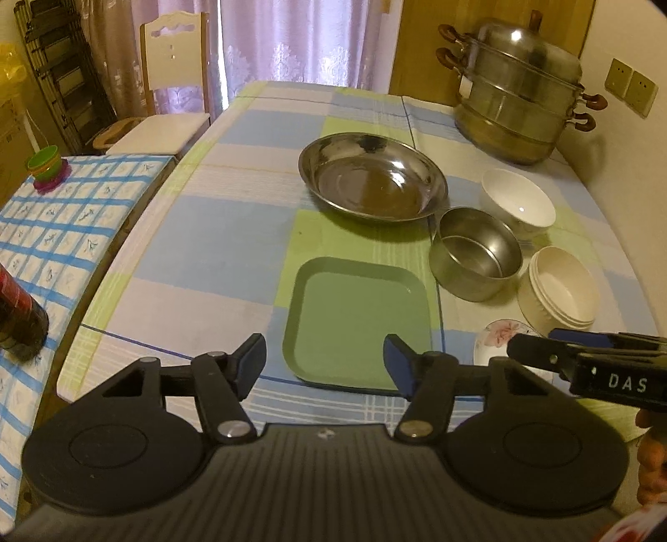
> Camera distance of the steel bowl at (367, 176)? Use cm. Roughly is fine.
46 cm
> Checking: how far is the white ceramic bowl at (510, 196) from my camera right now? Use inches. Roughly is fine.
16 in
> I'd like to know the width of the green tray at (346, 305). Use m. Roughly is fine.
0.15 m
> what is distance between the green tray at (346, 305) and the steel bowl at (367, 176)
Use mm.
228 mm
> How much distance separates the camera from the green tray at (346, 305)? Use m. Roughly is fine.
0.32 m
